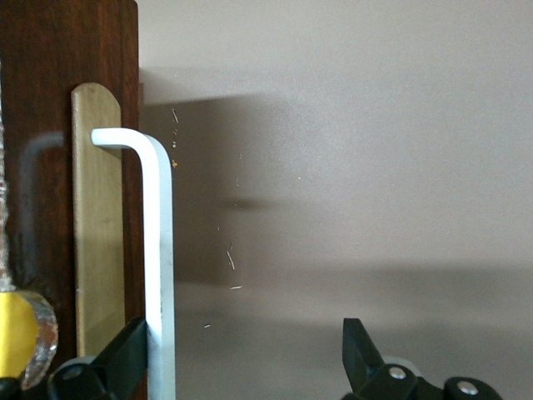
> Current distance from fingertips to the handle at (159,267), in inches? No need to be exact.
The gap between the jaw tips and the handle at (159,267) is about 2 in.
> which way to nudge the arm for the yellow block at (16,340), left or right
In the photo, the yellow block at (16,340) is found to the left of the gripper.
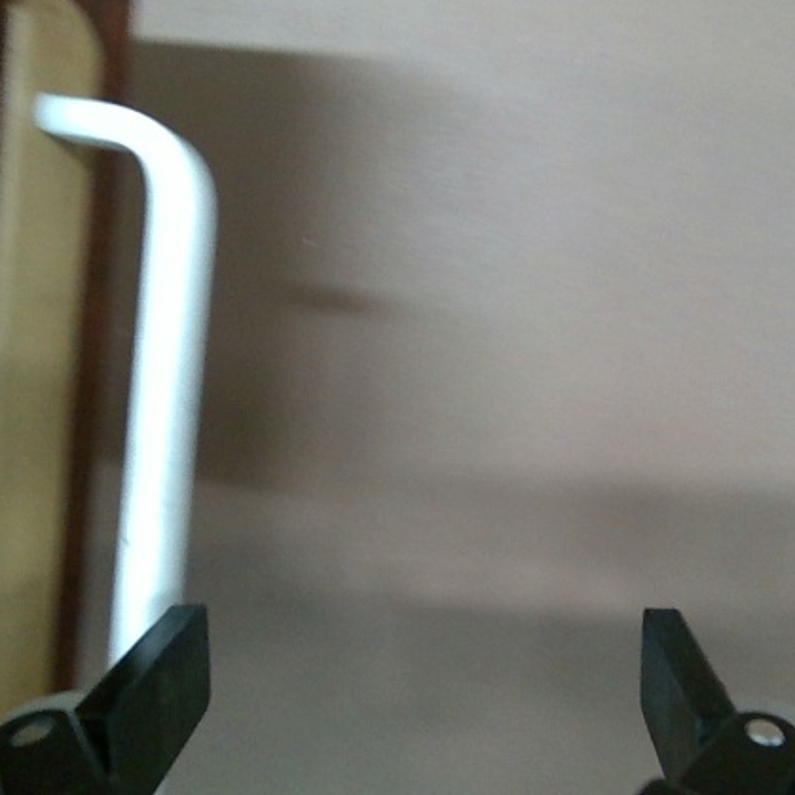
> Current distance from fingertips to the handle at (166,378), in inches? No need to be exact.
The gap between the jaw tips and the handle at (166,378) is about 3 in.
